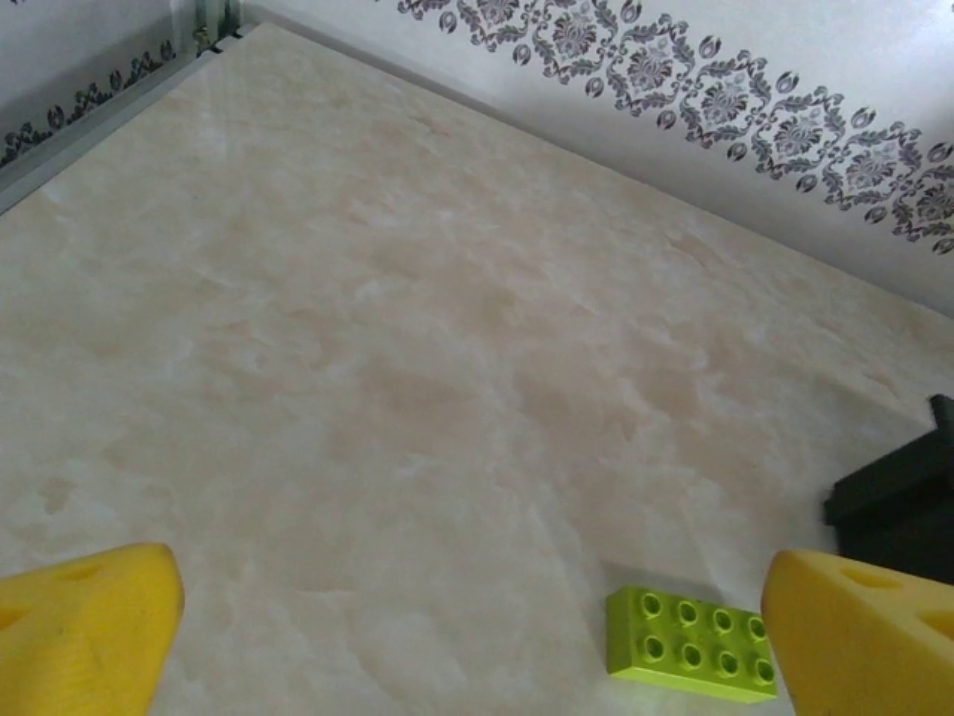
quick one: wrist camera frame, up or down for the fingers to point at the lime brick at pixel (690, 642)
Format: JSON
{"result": "down"}
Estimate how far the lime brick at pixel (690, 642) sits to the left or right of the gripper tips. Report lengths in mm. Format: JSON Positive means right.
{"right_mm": 86}
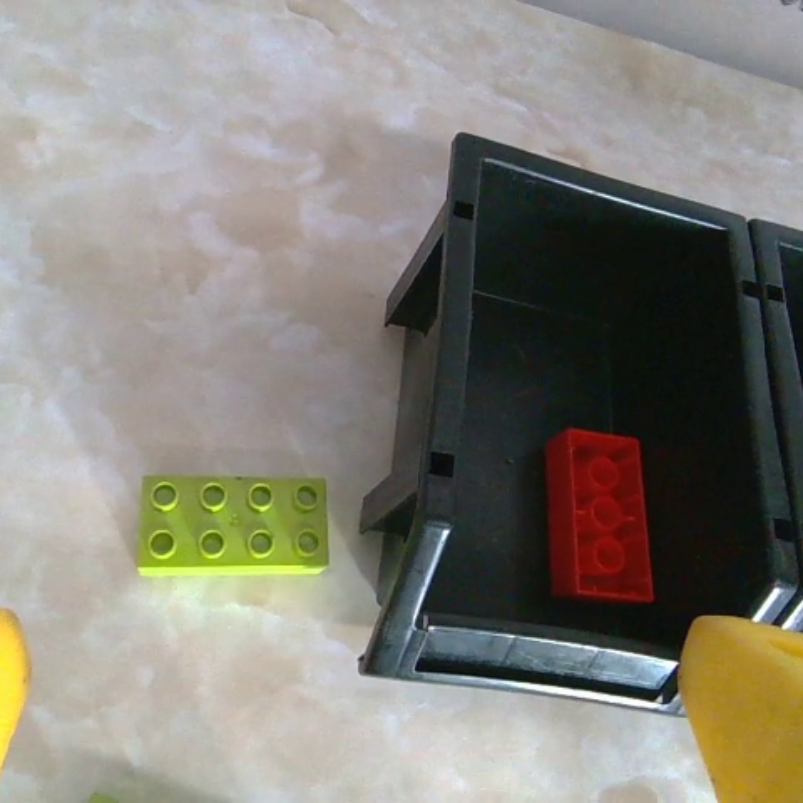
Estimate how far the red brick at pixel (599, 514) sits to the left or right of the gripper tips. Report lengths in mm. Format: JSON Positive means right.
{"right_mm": 96}
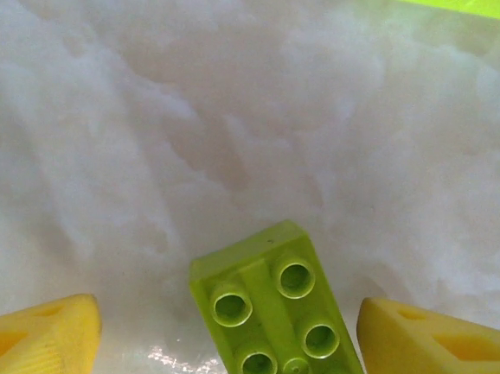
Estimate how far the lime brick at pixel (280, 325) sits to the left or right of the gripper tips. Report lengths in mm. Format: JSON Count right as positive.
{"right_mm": 12}
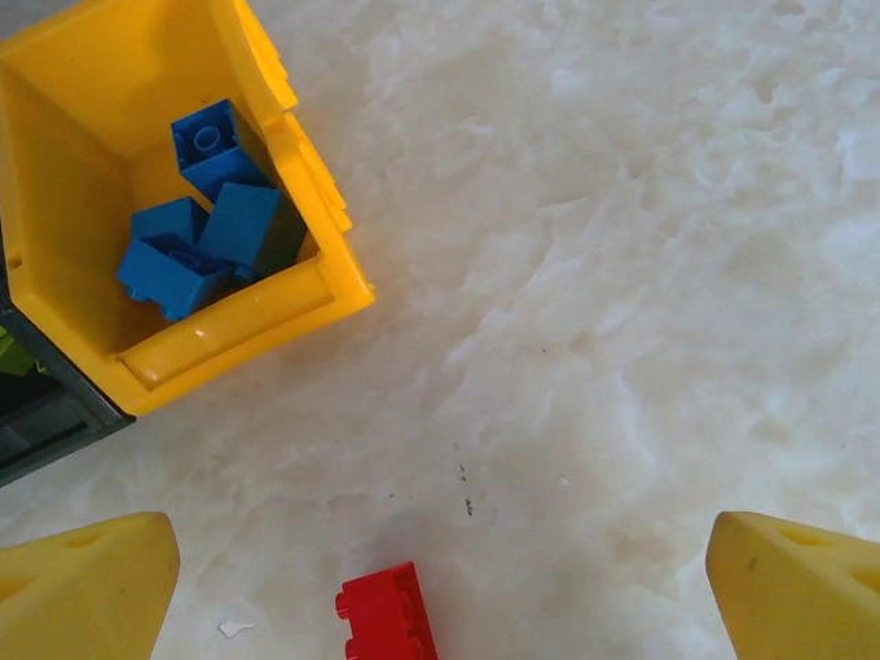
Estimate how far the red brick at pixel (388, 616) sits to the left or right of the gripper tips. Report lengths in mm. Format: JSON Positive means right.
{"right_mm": -18}
